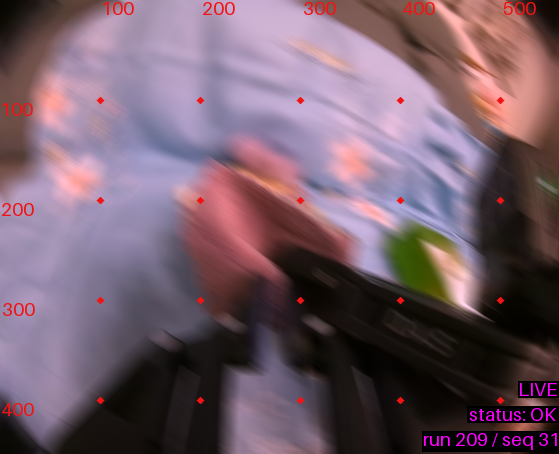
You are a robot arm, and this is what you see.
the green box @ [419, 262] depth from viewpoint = 26.7 cm
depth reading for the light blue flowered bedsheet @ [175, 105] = 26.1 cm
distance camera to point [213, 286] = 13.1 cm
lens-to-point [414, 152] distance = 36.6 cm
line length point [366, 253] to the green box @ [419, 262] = 8.7 cm
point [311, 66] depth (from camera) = 26.6 cm
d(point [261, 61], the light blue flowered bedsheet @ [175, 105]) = 14.6 cm
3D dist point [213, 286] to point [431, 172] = 58.3 cm
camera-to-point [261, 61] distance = 24.8 cm
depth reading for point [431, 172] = 45.2 cm
